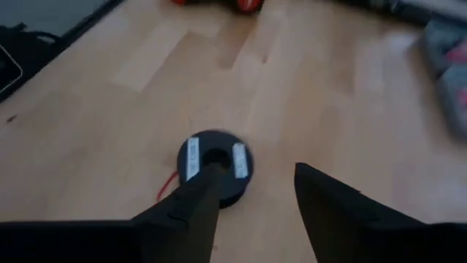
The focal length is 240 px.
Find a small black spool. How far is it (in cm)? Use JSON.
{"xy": [213, 146], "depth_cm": 21.5}
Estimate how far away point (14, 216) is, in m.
0.191
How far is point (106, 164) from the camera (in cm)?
22.5
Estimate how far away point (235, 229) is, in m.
0.210
